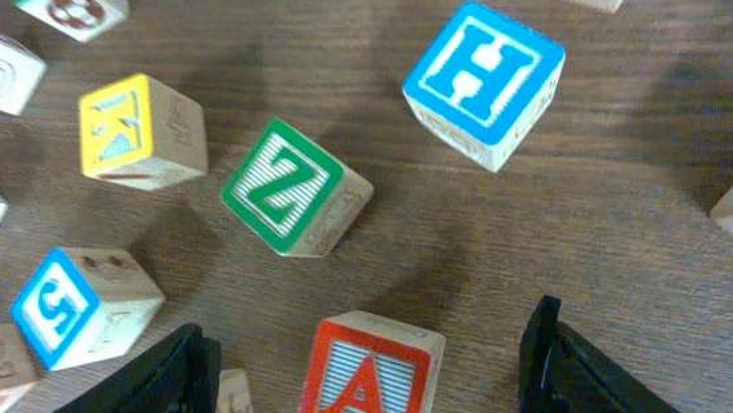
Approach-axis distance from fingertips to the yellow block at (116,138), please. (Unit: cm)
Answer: Still 7.1 centimetres.
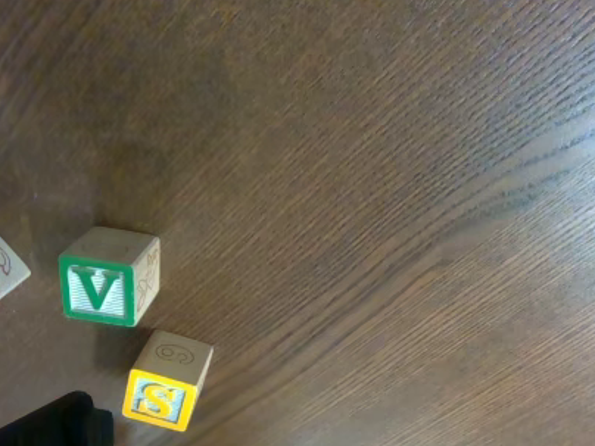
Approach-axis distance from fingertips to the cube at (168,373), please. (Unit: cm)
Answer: Still 9.9 centimetres.
